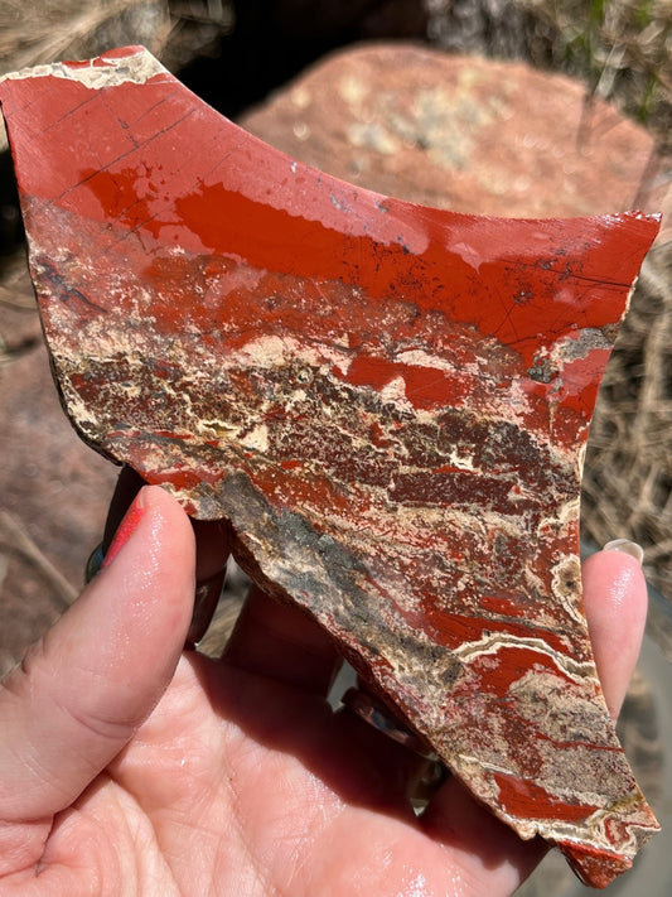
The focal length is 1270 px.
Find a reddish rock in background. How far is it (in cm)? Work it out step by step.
Position in the image: (463, 135)
Opposite edges: (243, 116), (648, 165)
Size in the image = sqrt((648 - 243)**2 + (165 - 116)**2) = 408 px
Actual size ~ 18.0 cm
Distance from the camera = focal length * actual size / size in the image = 1270 * 18.0 / 408 = 56.0 cm
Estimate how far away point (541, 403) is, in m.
0.33
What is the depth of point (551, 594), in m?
0.32
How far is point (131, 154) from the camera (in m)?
0.32
